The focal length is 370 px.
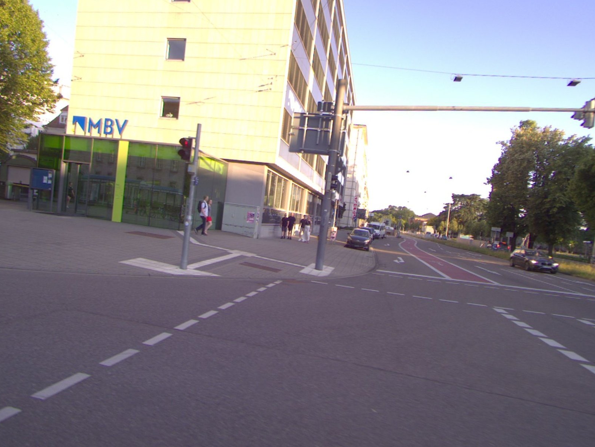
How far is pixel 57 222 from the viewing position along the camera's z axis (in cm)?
1479

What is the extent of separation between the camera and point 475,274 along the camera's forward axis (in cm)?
1920

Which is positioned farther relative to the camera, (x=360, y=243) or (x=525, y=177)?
(x=525, y=177)

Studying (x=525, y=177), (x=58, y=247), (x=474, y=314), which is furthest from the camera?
(x=525, y=177)

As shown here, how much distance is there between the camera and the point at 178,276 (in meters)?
8.53

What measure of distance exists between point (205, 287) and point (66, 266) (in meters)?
3.08

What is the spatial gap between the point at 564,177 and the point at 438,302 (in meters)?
48.1

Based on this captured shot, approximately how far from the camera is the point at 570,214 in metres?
46.9

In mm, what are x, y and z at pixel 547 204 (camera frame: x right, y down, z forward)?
(32488, -2323, 48416)

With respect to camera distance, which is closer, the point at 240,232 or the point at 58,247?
the point at 58,247

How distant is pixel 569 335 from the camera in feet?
24.6

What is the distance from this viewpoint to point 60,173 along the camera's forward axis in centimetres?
1806

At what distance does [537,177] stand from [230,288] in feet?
193

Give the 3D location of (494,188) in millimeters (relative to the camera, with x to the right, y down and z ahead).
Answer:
(35989, -6112, 68015)

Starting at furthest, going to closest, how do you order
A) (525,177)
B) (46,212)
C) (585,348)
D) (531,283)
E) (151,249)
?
(525,177)
(46,212)
(531,283)
(151,249)
(585,348)

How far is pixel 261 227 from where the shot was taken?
2156cm

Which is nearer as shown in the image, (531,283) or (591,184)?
(531,283)

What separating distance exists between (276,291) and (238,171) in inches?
551

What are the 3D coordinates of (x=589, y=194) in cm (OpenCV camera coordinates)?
(2865, -270, 3654)

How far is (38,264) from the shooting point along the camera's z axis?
7583 mm

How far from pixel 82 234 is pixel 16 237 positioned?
225 centimetres

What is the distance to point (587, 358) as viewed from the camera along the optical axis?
5.88 meters

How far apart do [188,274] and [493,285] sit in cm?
1233
